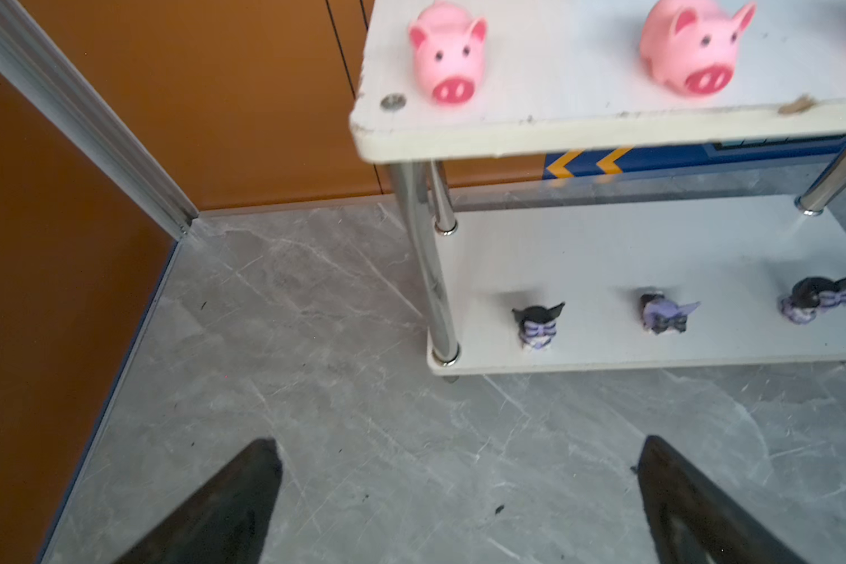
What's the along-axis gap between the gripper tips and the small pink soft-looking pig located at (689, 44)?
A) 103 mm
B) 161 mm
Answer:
A) 103 mm
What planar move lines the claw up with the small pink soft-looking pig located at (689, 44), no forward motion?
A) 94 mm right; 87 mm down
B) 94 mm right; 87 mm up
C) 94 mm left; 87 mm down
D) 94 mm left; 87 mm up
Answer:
B) 94 mm right; 87 mm up
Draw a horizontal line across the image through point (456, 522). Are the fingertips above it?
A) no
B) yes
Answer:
B) yes
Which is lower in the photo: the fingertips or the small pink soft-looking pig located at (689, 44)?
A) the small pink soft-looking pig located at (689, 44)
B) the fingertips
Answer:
B) the fingertips
